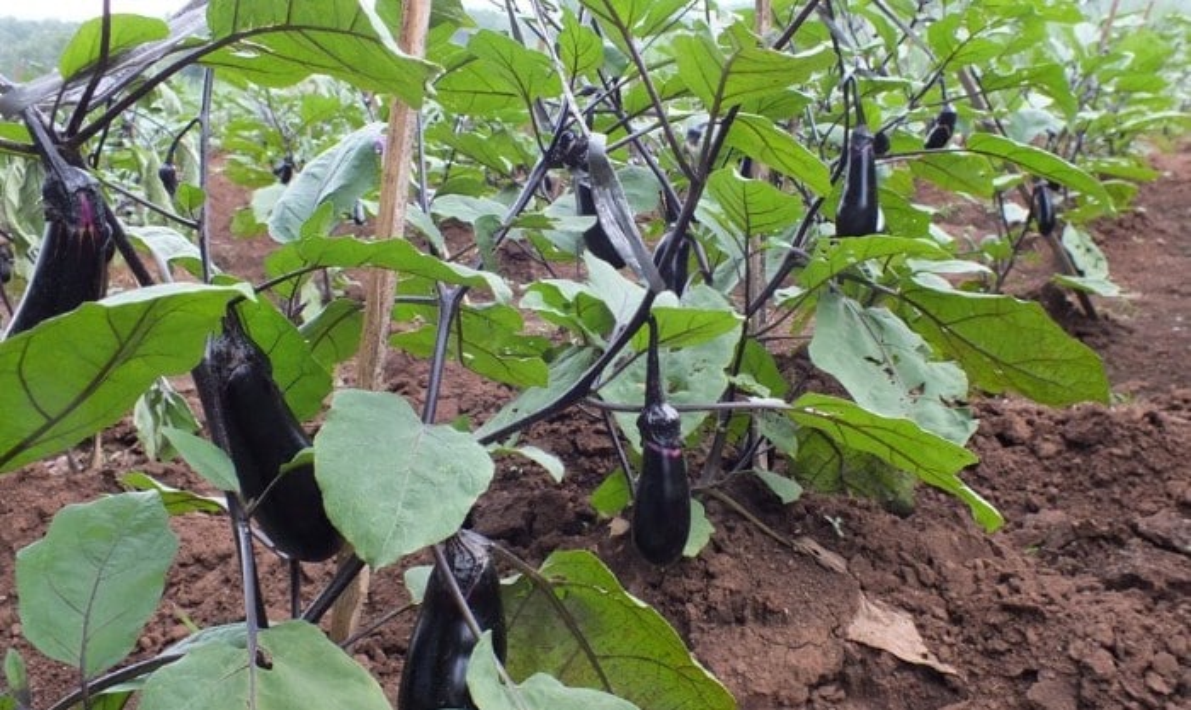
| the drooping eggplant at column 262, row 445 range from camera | 90.1 centimetres |
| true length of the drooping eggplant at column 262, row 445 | 17.8 centimetres |
